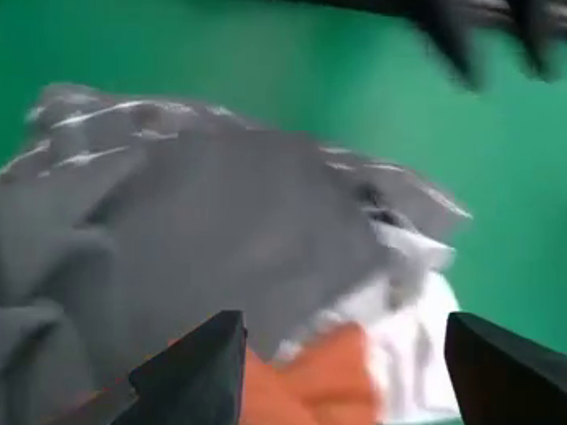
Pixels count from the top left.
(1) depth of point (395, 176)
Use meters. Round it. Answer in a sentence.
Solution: The estimated depth of point (395, 176) from the camera is 0.37 m.
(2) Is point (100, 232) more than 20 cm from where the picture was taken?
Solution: Yes
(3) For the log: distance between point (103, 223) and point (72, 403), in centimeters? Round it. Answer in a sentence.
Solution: Taking depth into account, point (103, 223) and point (72, 403) are 9 cm apart.
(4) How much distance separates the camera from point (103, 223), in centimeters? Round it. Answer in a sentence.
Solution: From the lens, point (103, 223) is about 28 cm away.
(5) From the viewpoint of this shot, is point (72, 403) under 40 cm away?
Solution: Yes
